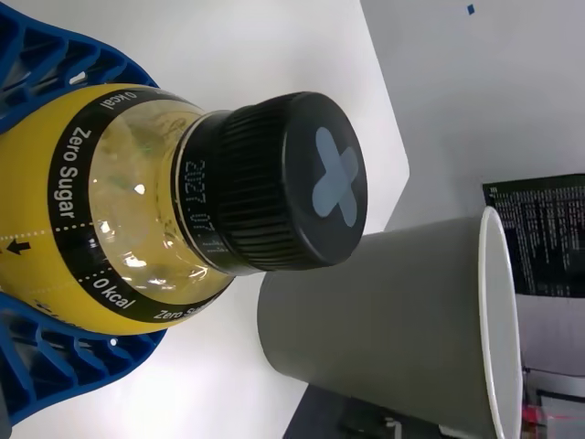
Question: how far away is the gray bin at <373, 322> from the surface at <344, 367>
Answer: About 0.058 metres.

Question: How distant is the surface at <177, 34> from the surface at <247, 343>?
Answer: About 0.317 metres.

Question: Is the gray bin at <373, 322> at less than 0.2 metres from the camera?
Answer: No.

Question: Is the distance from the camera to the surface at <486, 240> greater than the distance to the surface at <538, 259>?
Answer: No.

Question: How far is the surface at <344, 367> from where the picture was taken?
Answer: About 0.325 metres.

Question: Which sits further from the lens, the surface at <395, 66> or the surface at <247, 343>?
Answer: The surface at <395, 66>.

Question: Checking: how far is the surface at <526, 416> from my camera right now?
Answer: About 1.837 metres.

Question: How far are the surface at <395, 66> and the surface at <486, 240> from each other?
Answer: About 1.362 metres.

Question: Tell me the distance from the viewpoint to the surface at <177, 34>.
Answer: About 0.342 metres.

